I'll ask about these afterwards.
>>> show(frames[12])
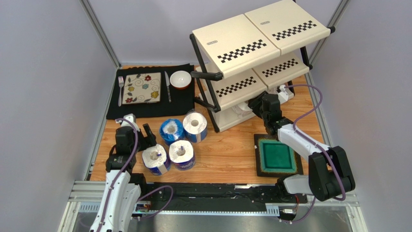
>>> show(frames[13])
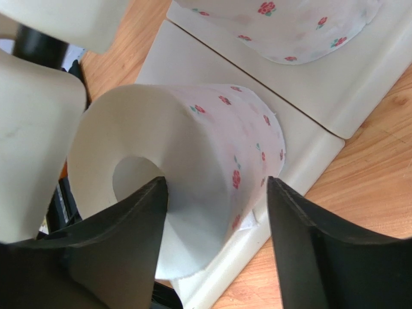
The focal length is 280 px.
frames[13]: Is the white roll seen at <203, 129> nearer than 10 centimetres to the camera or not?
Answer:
No.
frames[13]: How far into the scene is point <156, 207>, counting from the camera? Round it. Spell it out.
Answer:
Thirteen centimetres.
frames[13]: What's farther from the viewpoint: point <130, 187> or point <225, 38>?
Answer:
Point <225, 38>.
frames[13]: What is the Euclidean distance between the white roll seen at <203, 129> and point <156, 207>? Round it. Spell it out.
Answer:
Four centimetres.
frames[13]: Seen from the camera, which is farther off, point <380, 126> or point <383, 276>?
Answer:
Point <380, 126>.
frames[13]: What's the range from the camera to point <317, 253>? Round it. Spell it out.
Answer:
Seven centimetres.
